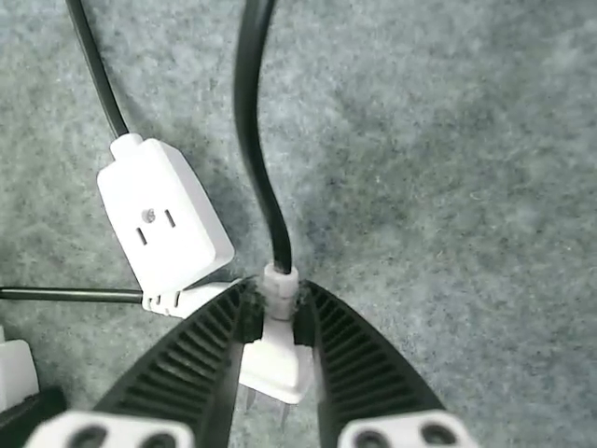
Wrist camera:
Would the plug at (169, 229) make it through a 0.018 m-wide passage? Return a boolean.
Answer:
false
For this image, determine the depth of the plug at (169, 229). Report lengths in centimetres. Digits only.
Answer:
14.0
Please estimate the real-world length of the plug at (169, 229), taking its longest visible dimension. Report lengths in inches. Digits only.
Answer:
2.3
